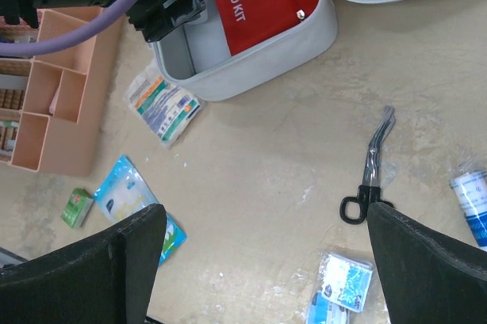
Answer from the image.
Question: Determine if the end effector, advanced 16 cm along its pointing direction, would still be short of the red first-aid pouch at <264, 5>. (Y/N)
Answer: Y

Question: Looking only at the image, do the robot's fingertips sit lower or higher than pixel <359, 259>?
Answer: higher

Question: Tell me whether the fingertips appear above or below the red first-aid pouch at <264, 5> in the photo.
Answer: below

